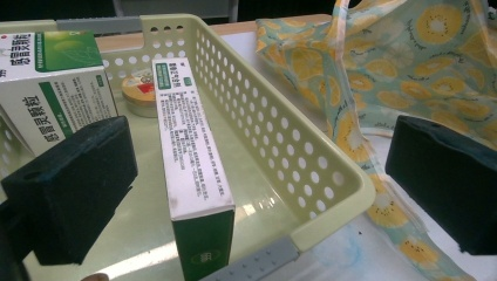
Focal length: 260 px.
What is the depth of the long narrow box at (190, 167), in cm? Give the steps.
Real size ≈ 2.7 cm
Opposite edges: (165, 171), (221, 163)
Size in pixels = √((221 − 165)² + (171 − 163)²) = 57 px
Depth = focal length × real size ÷ size in pixels = 260 × 2.7 ÷ 57 = 12.3 cm
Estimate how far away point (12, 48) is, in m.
0.210
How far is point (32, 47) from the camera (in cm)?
21.5
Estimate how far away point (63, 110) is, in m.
0.211
